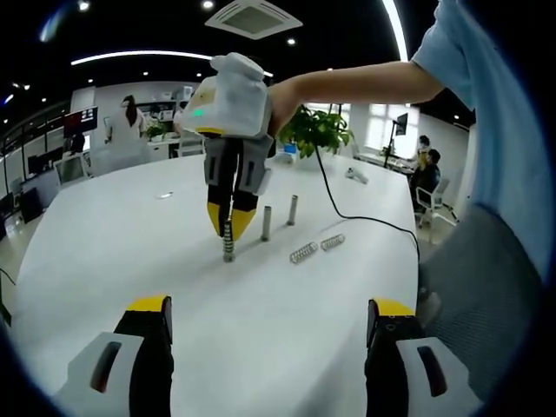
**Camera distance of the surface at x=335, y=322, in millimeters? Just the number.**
167

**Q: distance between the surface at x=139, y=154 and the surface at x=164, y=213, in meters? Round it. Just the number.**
0.93

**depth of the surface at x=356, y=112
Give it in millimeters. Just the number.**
4519

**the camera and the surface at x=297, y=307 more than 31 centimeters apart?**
No.

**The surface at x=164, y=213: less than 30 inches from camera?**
Yes.

